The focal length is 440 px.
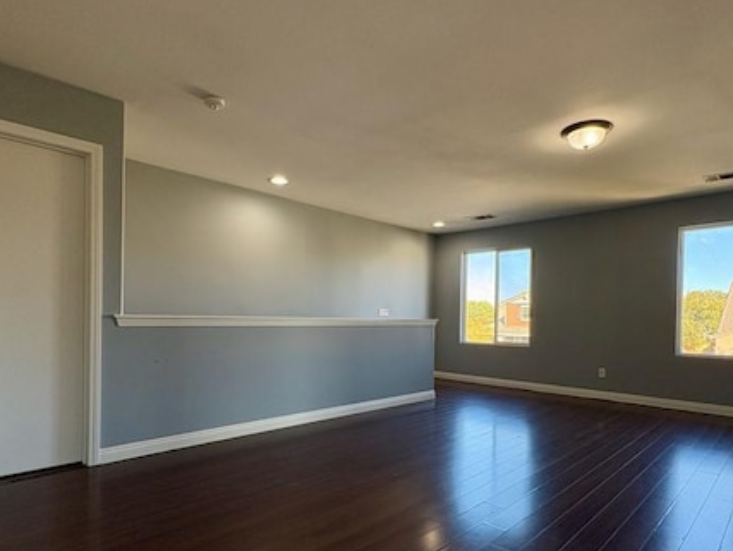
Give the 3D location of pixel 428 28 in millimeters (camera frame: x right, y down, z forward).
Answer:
(320, -1240, 2404)

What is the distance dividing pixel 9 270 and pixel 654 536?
397 cm

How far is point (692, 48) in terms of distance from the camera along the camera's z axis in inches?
98.4

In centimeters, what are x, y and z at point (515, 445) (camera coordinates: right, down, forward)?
(126, 144, 354)

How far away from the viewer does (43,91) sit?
3002mm

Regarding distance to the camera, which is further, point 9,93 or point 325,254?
point 325,254

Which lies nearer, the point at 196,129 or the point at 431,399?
the point at 196,129

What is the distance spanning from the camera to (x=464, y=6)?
2.24 m

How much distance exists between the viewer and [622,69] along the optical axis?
2.71 metres

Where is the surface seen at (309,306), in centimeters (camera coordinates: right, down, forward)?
(-78, 47, 617)

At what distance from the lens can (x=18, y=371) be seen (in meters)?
2.80

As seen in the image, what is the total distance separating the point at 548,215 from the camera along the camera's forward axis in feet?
21.2

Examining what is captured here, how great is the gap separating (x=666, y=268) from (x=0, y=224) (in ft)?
21.5

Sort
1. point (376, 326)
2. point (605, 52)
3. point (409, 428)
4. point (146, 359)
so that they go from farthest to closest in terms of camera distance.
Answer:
point (376, 326)
point (409, 428)
point (146, 359)
point (605, 52)

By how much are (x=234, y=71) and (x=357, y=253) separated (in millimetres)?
4095

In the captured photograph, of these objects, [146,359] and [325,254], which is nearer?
[146,359]

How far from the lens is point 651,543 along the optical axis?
6.41ft

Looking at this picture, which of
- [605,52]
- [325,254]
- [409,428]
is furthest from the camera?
[325,254]

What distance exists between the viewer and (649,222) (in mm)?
5647

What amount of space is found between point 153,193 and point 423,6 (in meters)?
3.61

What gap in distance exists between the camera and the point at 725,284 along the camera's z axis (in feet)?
16.5

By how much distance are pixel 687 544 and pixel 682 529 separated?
0.17m

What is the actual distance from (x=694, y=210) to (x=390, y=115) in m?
4.20
